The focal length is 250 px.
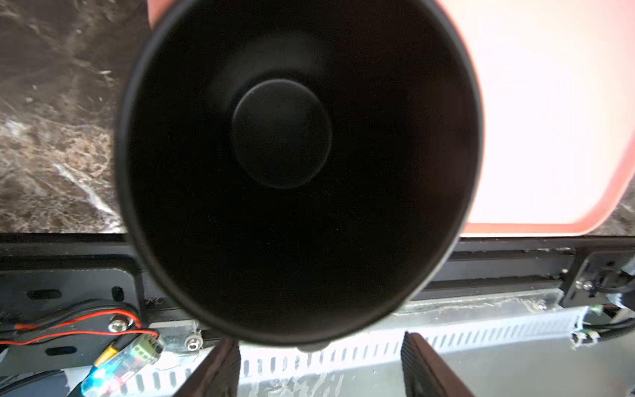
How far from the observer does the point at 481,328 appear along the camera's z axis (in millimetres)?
269

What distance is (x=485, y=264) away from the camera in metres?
0.234

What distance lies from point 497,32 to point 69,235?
286mm

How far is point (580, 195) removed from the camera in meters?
0.234

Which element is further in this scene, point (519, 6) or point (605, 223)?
point (605, 223)

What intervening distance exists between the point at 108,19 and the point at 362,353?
0.281m

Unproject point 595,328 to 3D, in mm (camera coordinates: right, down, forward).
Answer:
(374, 164, 331)

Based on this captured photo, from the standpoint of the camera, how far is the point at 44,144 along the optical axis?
0.128 meters

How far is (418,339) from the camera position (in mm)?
86

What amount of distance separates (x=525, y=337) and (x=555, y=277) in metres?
0.079

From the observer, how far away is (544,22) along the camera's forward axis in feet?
0.549

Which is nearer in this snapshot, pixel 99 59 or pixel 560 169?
pixel 99 59

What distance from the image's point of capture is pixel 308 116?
14.1 centimetres

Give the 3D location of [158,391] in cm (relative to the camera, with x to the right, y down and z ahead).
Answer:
(-12.4, 14.1, 19.3)

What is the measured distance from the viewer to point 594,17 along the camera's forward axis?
0.175 meters

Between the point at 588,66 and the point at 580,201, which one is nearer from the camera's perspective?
the point at 588,66

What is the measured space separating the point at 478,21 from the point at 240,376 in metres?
0.297

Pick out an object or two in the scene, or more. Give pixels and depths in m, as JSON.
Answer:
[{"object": "black mug", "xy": [282, 136], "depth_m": 0.142}]
